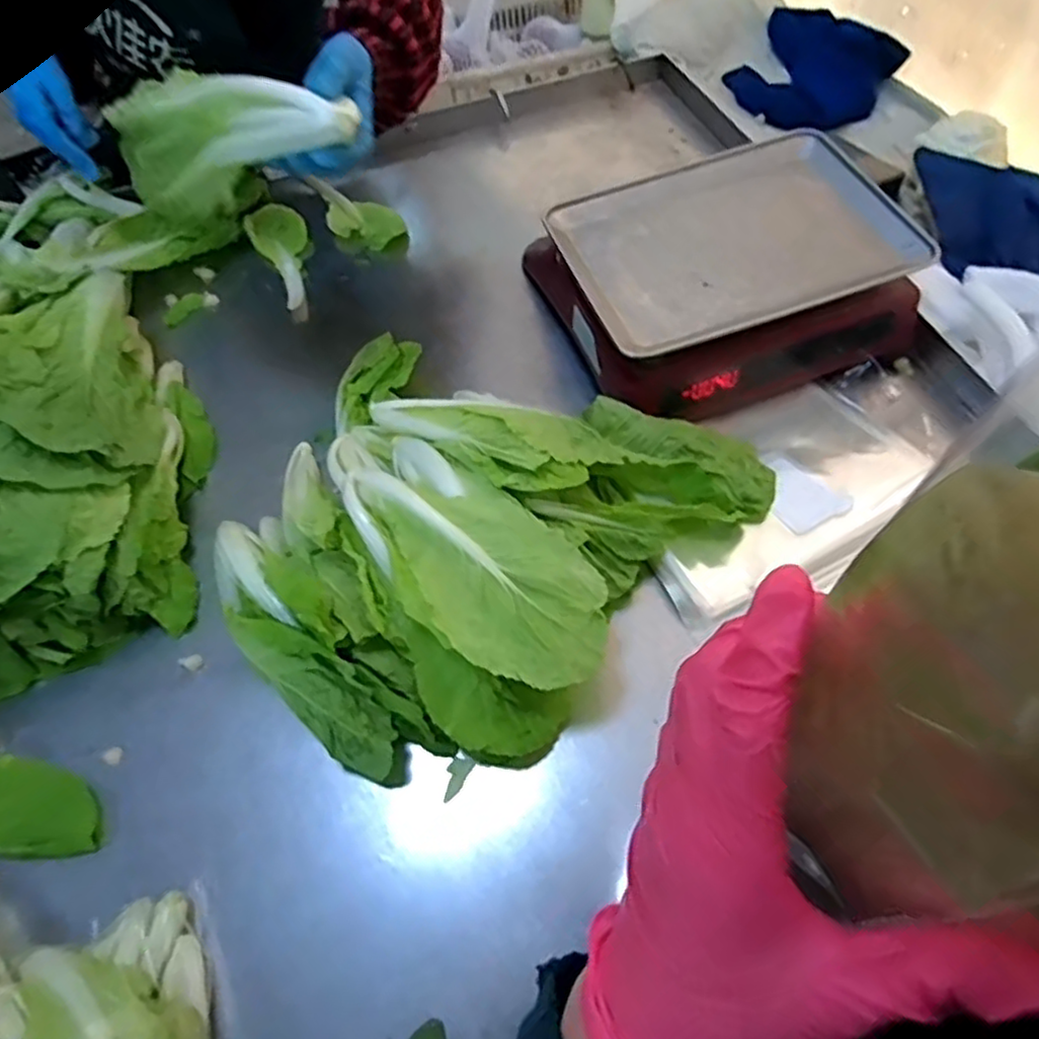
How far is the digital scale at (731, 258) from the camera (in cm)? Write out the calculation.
Endpoints: (573, 343), (923, 229)
Real size ≈ 39.3 cm
Size in the image = √((923 − 573)² + (343 − 229)²) = 368 px
Focal length ≈ 690 px
Depth = focal length × real size / size in the image = 690 × 39.3 / 368 = 73.7 cm
